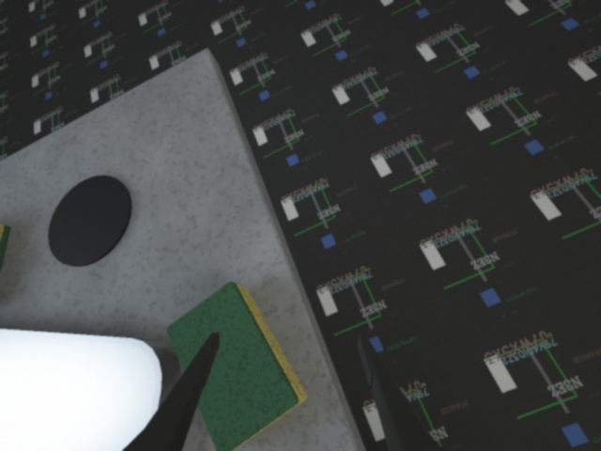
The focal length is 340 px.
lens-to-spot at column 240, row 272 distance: 0.298 meters
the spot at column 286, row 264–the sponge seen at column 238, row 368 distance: 0.089 meters
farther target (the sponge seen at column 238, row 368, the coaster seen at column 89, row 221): the coaster
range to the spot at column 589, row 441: 0.901 meters
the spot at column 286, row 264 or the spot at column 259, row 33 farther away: the spot at column 259, row 33
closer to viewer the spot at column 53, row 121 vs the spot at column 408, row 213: the spot at column 408, row 213
